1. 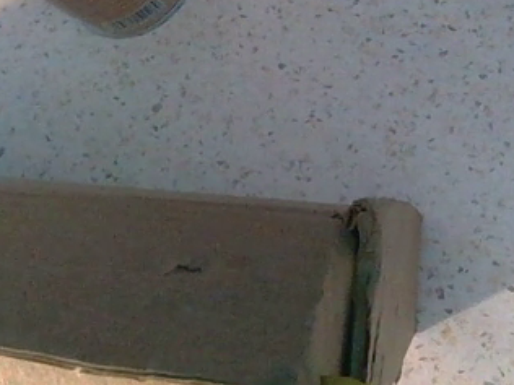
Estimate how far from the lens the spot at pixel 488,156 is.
25.6 cm.
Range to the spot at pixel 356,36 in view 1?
28.0 cm.
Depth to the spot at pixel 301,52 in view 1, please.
28.7 cm.
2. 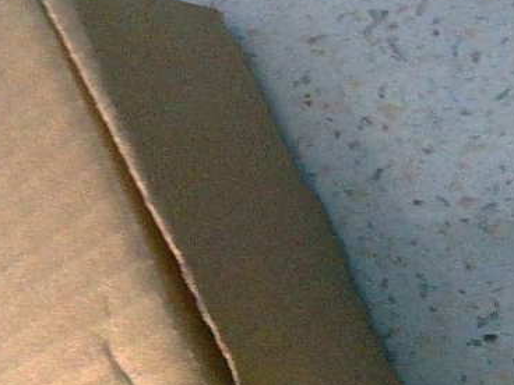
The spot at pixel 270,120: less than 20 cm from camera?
Yes.
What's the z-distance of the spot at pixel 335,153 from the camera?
13.8 cm.
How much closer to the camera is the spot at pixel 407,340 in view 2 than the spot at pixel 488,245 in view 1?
11.9 cm.
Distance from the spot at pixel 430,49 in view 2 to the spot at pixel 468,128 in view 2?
2.0 cm.
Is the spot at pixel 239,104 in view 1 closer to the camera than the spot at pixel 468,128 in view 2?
No.
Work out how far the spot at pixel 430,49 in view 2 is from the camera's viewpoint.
12.5 cm.
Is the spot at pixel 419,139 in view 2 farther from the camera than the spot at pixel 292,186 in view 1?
No.
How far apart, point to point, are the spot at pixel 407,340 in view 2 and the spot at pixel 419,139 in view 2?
5.0 cm.
